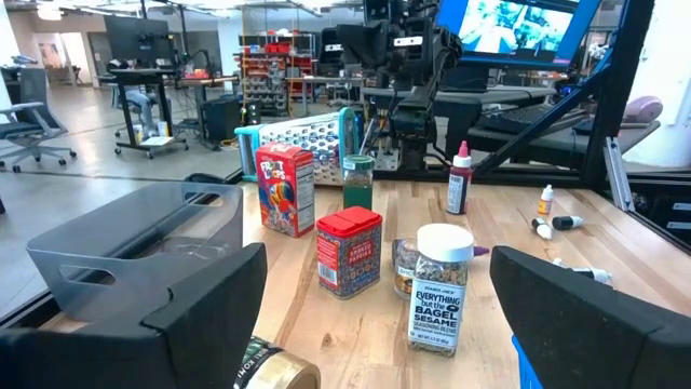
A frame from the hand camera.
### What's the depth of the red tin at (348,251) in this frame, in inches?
15.0 inches.

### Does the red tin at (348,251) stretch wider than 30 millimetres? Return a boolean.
True

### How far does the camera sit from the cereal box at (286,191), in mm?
518 millimetres.

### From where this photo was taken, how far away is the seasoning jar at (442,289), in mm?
305 millimetres.

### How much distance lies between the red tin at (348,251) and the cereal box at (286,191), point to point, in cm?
17.8 centimetres.

